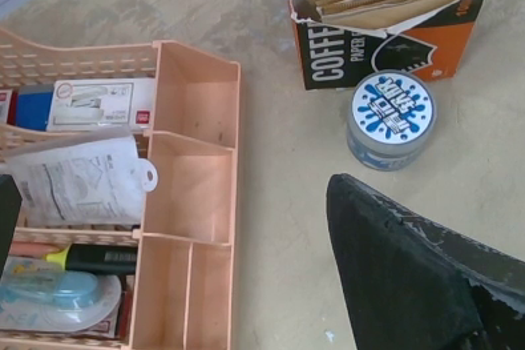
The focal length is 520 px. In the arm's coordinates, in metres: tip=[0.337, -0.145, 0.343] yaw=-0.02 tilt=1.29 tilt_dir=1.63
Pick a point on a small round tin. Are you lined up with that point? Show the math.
Small round tin: pixel (391, 117)
Going straight down, the gripper lands at: (278, 290)
Offset right in the image ~ 0.102 m
Offset up in the image ~ 0.116 m
Image right, in the arm's axes = (cos(yaw), sin(yaw)) = (cos(-0.02), sin(-0.02)) = (1.000, -0.020)
Image up, in the arm's axes = (-sin(yaw), cos(yaw)) = (0.020, 1.000)
Move = offset right * image right + offset up * image up = 0.102 * (1.000, -0.020) + 0.116 * (0.020, 1.000) = (0.104, 0.114) m
Goal = tip + move = (0.337, -0.145) + (0.104, 0.114) = (0.441, -0.031) m
Length of the move = sqrt(0.104**2 + 0.114**2) = 0.154 m
Lined up (within 0.02 m)? 0.154 >= 0.02, so no
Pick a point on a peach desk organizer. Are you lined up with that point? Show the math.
Peach desk organizer: pixel (192, 124)
Going straight down, the gripper lands at: (278, 290)
Offset right in the image ~ -0.072 m
Offset up in the image ~ 0.154 m
Image right, in the arm's axes = (cos(yaw), sin(yaw)) = (cos(-0.02), sin(-0.02)) = (1.000, -0.020)
Image up, in the arm's axes = (-sin(yaw), cos(yaw)) = (0.020, 1.000)
Move = offset right * image right + offset up * image up = -0.072 * (1.000, -0.020) + 0.154 * (0.020, 1.000) = (-0.069, 0.155) m
Goal = tip + move = (0.337, -0.145) + (-0.069, 0.155) = (0.268, 0.010) m
Length of the move = sqrt((-0.069)**2 + 0.155**2) = 0.170 m
Lined up (within 0.02 m)? 0.170 >= 0.02, so no
